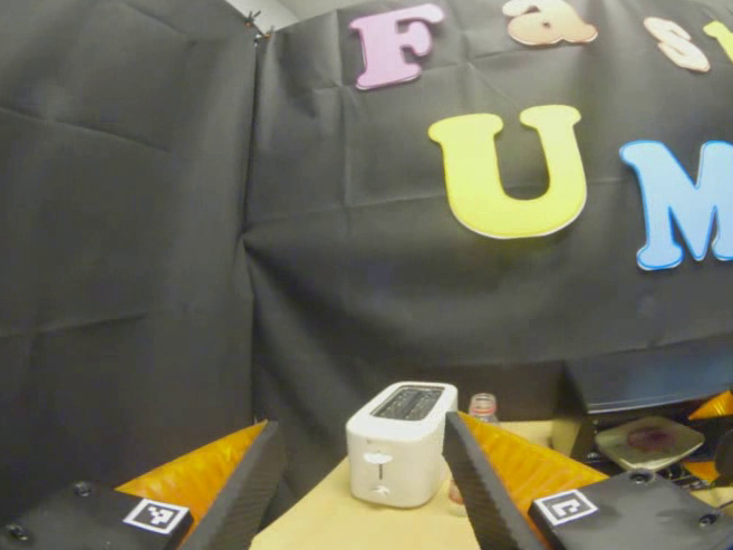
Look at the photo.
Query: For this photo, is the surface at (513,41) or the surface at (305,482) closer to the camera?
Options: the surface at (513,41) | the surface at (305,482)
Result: the surface at (513,41)
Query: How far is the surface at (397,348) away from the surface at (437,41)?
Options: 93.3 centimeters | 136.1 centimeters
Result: 93.3 centimeters
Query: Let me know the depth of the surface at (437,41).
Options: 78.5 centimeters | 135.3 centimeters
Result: 78.5 centimeters
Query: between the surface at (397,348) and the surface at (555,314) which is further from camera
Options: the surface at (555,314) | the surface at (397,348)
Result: the surface at (397,348)
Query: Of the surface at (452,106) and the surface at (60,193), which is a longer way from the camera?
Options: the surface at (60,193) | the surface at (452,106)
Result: the surface at (452,106)
